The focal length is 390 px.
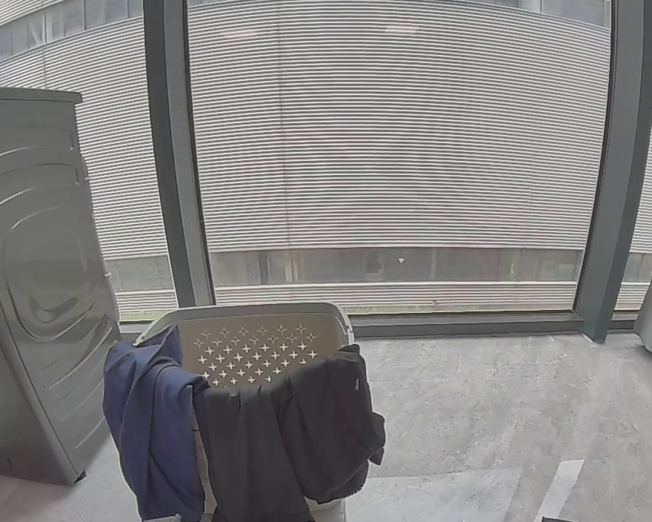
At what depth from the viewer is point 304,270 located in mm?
1375

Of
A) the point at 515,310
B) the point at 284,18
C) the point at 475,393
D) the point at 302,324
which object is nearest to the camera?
the point at 302,324

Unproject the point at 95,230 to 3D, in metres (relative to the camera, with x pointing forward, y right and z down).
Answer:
(0.905, -0.577, -0.090)

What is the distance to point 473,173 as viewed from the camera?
4.153ft

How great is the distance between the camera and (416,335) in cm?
133.9

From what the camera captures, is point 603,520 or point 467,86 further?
point 467,86

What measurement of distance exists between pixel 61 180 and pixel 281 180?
0.676 meters

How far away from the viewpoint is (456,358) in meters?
1.188

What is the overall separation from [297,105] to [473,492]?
1.180 meters

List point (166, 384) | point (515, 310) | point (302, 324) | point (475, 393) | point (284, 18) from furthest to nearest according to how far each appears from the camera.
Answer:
point (515, 310)
point (284, 18)
point (475, 393)
point (302, 324)
point (166, 384)

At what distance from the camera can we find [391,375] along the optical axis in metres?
1.113

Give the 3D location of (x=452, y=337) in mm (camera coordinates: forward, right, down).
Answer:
(1334, 457, 268)

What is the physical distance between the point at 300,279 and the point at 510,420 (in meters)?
0.836

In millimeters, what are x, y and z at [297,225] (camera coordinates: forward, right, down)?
(1329, -97, -121)

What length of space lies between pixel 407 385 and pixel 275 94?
98.3cm

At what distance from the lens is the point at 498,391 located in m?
1.006

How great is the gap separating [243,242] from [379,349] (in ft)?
1.959

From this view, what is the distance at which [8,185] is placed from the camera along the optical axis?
61.6cm

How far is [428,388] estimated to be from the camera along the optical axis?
3.397ft

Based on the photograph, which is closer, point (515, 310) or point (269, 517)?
point (269, 517)

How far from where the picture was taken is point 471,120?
121.3 cm

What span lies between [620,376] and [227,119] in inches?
60.24

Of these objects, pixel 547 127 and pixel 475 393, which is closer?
pixel 475 393
